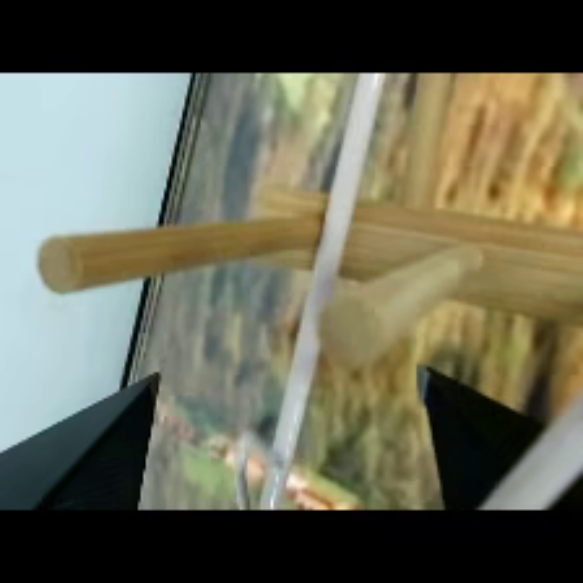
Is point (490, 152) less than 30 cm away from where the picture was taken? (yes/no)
Yes
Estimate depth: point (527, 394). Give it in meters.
0.186 m
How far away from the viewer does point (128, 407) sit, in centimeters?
10.3 cm
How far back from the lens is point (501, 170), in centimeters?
17.6 cm
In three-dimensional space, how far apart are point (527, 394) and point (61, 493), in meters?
0.149 m
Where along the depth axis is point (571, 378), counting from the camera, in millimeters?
180 mm
